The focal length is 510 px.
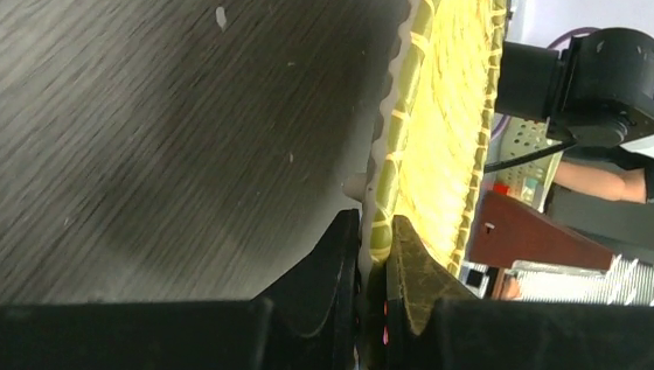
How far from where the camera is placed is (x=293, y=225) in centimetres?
19.3

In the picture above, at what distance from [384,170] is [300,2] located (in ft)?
0.26

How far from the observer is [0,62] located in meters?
0.08

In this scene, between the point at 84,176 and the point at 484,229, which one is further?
the point at 484,229

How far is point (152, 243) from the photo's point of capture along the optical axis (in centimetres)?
12.5

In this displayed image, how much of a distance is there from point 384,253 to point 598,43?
13.66 inches

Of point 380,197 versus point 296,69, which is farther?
point 296,69

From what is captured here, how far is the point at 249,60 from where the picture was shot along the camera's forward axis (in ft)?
0.46

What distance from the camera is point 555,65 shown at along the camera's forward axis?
1.253 feet

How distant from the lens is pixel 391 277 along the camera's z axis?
0.286 feet

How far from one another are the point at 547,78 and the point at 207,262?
0.33 m

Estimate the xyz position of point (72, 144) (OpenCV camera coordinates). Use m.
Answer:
(-0.047, -0.008, 0.098)

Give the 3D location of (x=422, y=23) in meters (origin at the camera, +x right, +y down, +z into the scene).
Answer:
(0.019, -0.033, 0.100)

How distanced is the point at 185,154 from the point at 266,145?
37mm

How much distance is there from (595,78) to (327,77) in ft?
0.86

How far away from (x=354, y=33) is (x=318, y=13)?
0.03 metres

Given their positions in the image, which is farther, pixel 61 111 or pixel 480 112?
pixel 480 112

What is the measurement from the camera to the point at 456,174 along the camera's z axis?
0.715ft

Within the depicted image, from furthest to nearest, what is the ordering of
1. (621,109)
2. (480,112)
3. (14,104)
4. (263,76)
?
(621,109) → (480,112) → (263,76) → (14,104)

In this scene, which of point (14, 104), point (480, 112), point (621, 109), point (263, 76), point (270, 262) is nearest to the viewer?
point (14, 104)

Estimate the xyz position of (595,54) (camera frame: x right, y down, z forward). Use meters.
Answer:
(0.204, -0.100, 0.361)

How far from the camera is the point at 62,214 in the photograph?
10.0 cm

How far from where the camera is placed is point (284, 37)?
0.497 feet
